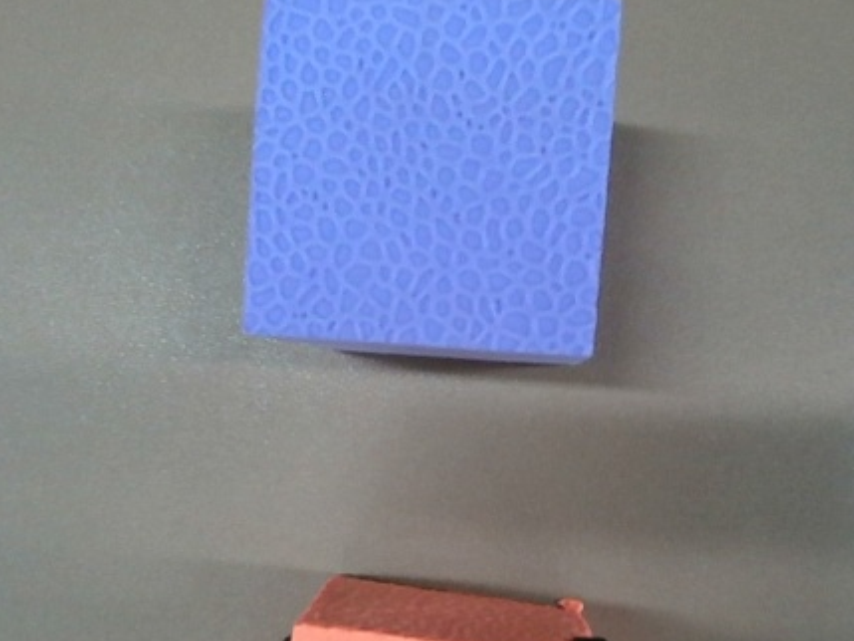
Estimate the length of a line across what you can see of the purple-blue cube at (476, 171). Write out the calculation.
Real span ≈ 5.7 cm
Edges: (253, 156), (607, 180)
Span in the image = √((607 − 253)² + (180 − 156)²) = 355 px
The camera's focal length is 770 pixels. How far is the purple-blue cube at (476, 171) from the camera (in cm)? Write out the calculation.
Distance from the camera = focal length × real span ÷ span in the image = 770 × 5.7 ÷ 355 = 12.4 cm
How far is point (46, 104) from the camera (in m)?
0.187
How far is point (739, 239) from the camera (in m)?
0.182
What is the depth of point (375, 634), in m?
0.135
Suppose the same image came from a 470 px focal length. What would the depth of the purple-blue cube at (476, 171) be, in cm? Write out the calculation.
Distance from the camera = focal length × real span ÷ span in the image = 470 × 5.7 ÷ 355 = 7.5 cm
